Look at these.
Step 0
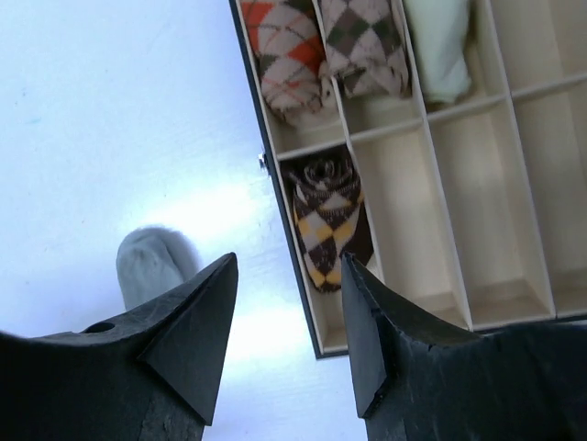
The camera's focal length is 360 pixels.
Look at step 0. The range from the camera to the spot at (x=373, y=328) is 7.9cm.
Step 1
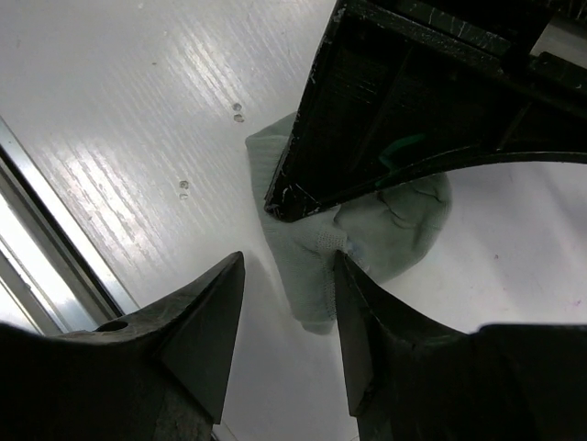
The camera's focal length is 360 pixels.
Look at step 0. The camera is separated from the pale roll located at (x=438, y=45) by 26.5cm.
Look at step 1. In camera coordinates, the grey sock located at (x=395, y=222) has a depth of 16.8cm.
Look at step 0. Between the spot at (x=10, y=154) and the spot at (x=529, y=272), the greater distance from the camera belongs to the spot at (x=10, y=154).
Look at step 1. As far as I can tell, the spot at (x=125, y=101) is 15.6cm from the camera.
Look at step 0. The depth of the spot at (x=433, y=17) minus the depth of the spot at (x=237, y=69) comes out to -7.0cm.
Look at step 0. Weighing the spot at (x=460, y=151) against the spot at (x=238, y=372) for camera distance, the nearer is the spot at (x=460, y=151).
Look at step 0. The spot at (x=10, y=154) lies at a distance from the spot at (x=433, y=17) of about 44.6cm.
